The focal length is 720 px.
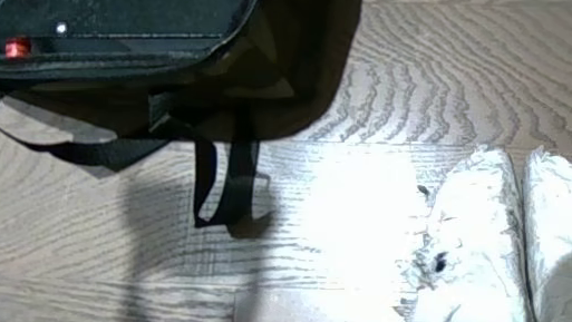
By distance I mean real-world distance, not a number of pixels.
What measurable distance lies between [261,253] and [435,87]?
214 mm

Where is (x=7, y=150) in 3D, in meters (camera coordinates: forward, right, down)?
(0.730, -0.245, -0.006)

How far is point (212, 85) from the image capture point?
1.870ft

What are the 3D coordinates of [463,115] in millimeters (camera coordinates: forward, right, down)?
(636, 157, -41)

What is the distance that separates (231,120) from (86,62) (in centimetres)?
15.8

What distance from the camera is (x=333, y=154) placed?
654mm

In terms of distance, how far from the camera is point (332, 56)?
2.225ft

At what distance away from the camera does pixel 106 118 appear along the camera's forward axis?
70.1cm

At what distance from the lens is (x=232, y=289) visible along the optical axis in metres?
0.655

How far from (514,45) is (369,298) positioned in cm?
26.2

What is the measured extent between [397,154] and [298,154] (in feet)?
0.291

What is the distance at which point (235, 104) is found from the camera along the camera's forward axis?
0.645 meters

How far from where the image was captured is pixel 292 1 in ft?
1.923

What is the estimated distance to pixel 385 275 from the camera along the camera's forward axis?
62.2 cm

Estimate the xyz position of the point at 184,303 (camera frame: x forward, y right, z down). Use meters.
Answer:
(0.663, -0.086, 0.127)

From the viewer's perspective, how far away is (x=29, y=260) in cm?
70.6

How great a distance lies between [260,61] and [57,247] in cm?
27.4

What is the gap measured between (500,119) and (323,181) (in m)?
0.166
